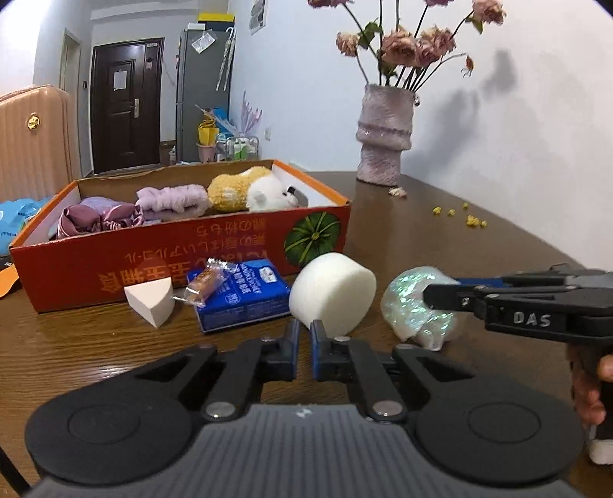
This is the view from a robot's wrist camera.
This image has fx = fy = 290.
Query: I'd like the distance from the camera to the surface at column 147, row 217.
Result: 32.8cm
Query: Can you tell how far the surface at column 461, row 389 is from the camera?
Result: 6.1cm
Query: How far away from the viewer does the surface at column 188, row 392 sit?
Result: 6.7cm
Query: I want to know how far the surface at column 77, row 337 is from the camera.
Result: 16.8cm
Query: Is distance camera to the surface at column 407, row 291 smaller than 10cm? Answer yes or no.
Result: no
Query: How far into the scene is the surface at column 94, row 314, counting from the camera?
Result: 19.2cm
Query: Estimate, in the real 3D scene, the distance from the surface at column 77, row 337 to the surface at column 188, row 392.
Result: 18.3cm
